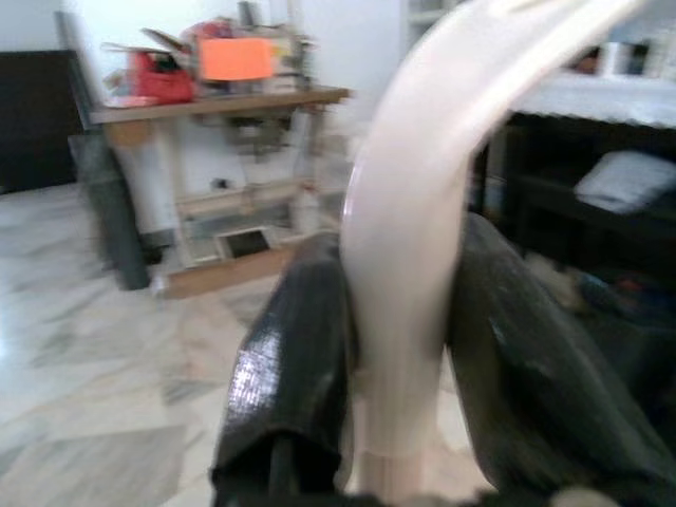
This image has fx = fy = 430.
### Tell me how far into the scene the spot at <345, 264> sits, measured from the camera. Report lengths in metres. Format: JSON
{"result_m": 0.076}

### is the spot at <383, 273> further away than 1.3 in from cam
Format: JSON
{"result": true}

